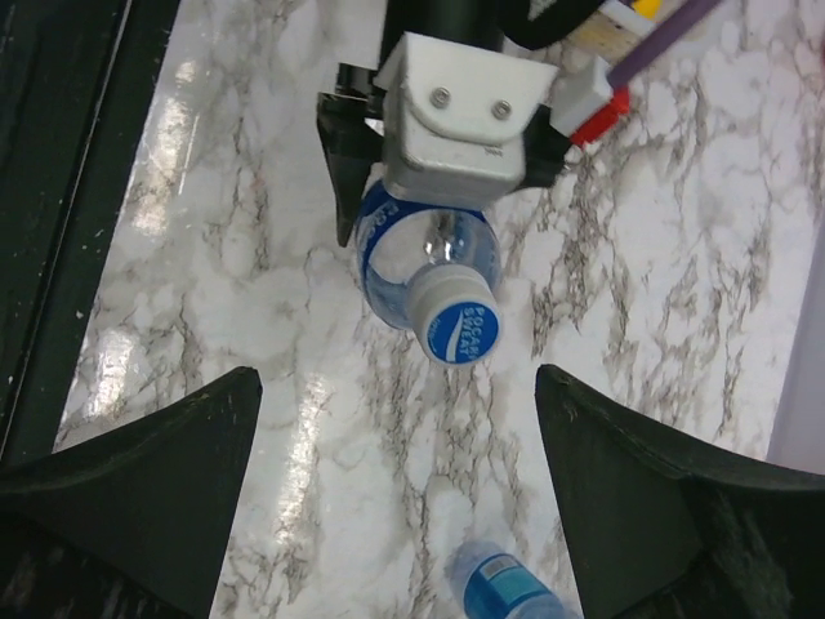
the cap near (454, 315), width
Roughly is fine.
Roughly 1 in
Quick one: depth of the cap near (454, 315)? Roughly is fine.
Roughly 6 in
